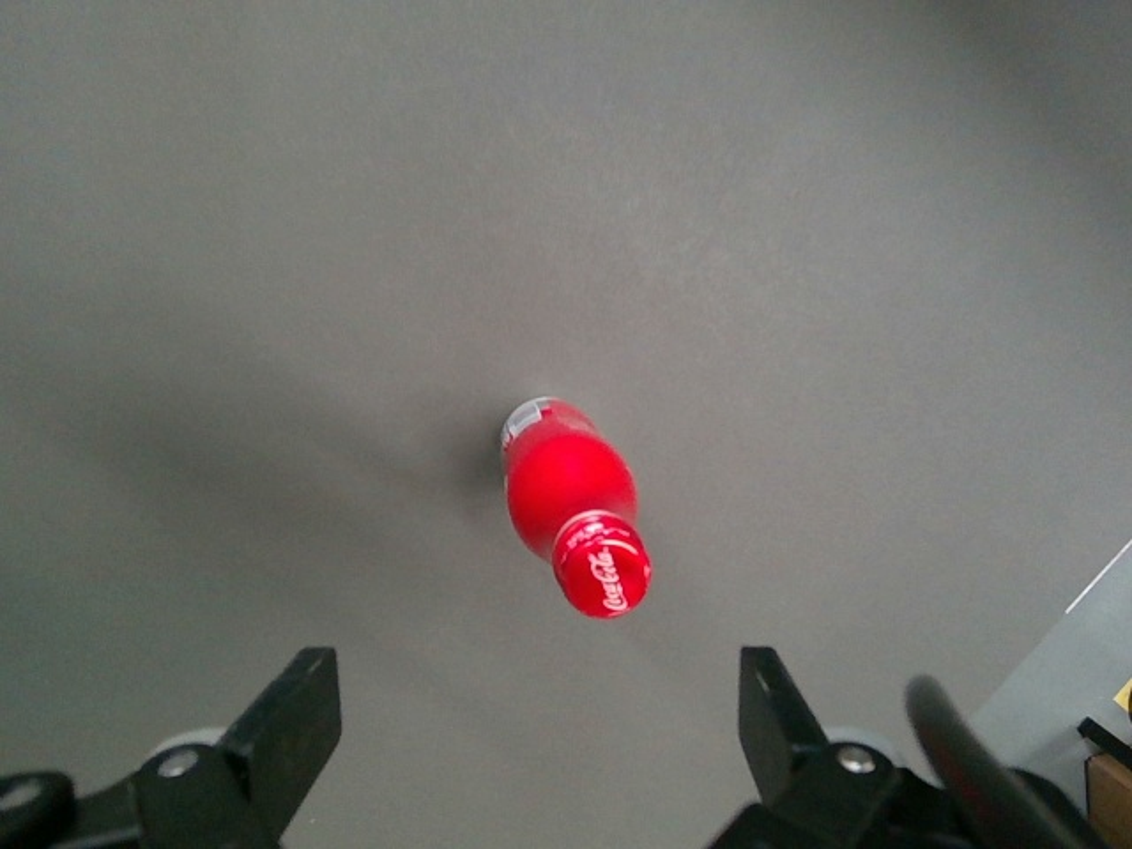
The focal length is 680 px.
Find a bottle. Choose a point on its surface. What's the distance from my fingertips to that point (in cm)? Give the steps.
Where the fingertips would meet: pixel (531, 659), depth ≈ 15.5 cm
Bottle: pixel (568, 481), depth ≈ 23.3 cm
Ahead = object depth - fingertip depth = 23.3 - 15.5 = 7.8 cm
Right of the fingertips ≈ 0.8 cm
Down from the fingertips ≈ -3.4 cm
Total distance = sqrt(ahead^2 + right^2 + down^2) = sqrt(7.8^2 + 0.8^2 + (-3.4)^2) = 8.5 cm
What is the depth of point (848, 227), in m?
0.368
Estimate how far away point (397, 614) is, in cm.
36.9
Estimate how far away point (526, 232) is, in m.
0.342
